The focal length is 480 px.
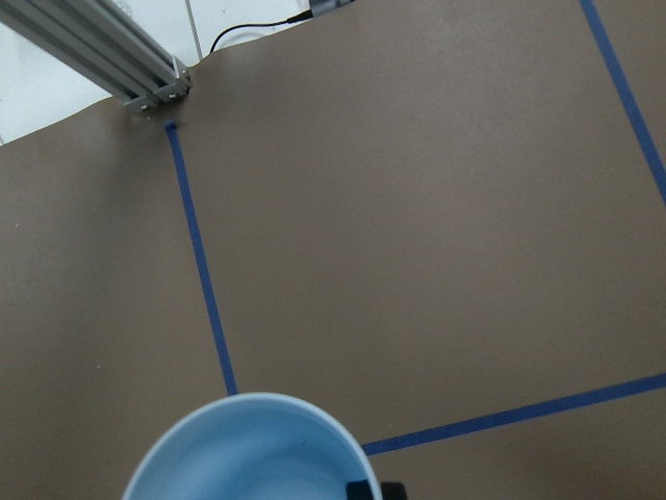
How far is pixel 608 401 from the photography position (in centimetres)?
36.4

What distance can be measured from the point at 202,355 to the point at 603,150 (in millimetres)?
389

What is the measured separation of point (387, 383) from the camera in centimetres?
40.4

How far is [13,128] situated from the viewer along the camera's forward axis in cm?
67.5

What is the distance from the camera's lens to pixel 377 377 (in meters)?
0.407

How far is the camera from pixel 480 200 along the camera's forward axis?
407 mm

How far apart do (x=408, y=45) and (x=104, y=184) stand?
334 mm

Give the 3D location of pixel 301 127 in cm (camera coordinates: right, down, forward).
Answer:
(-3.0, -11.4, 45.4)

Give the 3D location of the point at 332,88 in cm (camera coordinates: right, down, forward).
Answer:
(-0.1, -15.1, 45.2)

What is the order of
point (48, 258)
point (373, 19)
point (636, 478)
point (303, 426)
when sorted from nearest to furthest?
point (303, 426) < point (636, 478) < point (373, 19) < point (48, 258)

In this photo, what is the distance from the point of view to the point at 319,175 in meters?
0.443

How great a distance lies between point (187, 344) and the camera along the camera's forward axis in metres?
0.451

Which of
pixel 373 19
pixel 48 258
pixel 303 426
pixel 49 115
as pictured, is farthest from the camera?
pixel 49 115

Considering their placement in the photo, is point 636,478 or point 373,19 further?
point 373,19

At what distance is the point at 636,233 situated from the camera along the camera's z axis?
37.6 cm

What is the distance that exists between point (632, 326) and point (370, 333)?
0.203 m

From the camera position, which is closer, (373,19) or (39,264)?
(373,19)

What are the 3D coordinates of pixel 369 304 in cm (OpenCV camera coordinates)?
(3.2, 4.9, 41.6)

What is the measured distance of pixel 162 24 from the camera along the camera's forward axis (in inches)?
24.97

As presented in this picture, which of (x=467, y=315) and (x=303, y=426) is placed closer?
(x=303, y=426)

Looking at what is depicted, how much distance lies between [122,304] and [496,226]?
14.15 inches

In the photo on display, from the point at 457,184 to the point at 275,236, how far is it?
0.170 metres

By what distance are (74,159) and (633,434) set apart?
0.573 metres
